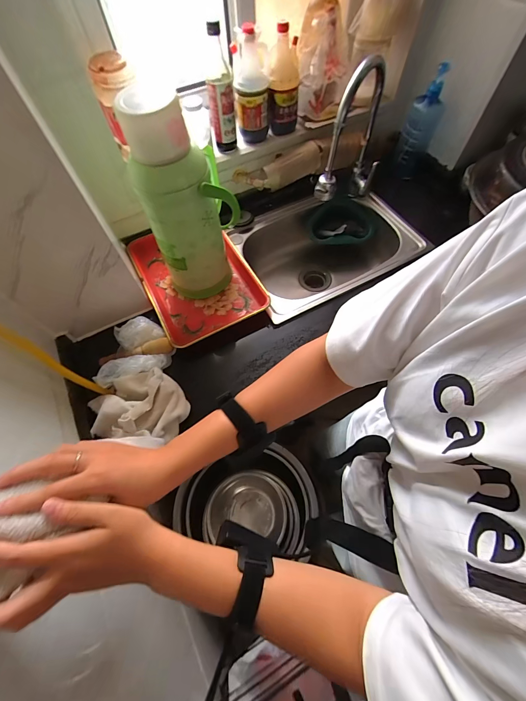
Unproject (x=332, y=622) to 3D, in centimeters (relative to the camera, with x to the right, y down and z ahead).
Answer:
(6.2, 24.3, 26.5)

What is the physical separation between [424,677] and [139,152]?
2.296 ft

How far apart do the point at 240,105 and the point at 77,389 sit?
2.648 feet

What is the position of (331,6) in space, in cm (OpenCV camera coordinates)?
(16.8, -84.2, 72.7)

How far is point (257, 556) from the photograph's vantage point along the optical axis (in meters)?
0.29

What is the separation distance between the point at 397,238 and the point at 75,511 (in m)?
0.99

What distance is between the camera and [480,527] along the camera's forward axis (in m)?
0.18

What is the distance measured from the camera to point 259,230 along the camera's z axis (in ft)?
3.02

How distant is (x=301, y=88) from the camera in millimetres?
796

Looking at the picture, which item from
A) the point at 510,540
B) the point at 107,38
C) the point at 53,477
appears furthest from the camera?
the point at 107,38

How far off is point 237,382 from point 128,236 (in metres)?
0.53

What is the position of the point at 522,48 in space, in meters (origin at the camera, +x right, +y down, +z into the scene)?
(0.587, -0.682, 0.671)

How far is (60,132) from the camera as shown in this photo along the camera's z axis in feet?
2.02

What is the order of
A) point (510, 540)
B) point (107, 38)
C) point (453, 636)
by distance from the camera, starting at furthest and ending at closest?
1. point (107, 38)
2. point (453, 636)
3. point (510, 540)

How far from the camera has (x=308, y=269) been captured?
1.01 metres

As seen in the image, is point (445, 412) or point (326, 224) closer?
point (445, 412)

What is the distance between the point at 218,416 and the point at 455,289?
0.867ft

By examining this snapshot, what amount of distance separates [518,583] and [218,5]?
120.7cm

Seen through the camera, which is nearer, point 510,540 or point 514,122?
point 510,540

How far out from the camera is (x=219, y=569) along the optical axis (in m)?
0.28

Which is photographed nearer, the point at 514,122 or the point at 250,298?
the point at 250,298

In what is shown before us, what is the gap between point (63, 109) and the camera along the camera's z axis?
23.16 inches

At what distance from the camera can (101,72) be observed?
63.6 cm
